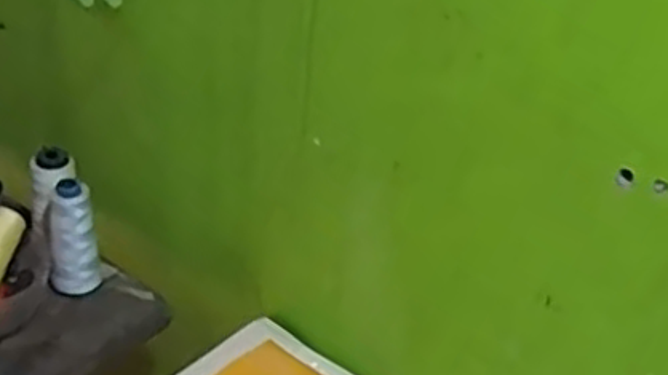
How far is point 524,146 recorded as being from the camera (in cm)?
68.3

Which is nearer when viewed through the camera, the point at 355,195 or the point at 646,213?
the point at 646,213

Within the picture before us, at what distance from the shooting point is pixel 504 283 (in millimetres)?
734

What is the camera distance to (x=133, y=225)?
101.6 centimetres

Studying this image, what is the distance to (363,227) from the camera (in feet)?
2.66

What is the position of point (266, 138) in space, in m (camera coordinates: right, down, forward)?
(-0.057, -0.041, 0.845)

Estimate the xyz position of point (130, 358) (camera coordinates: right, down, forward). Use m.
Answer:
(-0.189, 0.159, 0.920)

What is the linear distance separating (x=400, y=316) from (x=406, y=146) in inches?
5.93

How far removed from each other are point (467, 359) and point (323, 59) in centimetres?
26.0

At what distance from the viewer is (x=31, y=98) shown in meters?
1.05

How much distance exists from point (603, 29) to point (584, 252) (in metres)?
0.16

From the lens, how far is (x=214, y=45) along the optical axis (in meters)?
0.84

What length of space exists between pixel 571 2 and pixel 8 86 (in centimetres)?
64.8

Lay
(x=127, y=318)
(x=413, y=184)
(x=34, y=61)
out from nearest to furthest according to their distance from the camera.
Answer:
(x=413, y=184) → (x=127, y=318) → (x=34, y=61)

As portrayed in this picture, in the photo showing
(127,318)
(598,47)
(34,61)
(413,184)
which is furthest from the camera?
(34,61)

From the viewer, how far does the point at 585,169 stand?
2.166ft

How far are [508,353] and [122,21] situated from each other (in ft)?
1.48

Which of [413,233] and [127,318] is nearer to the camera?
[413,233]

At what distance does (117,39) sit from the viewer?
3.048 ft

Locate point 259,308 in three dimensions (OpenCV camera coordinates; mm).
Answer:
(-69, 114, 926)

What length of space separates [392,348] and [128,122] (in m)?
0.34

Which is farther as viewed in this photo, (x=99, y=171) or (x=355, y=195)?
(x=99, y=171)

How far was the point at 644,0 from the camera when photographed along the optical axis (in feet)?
1.92
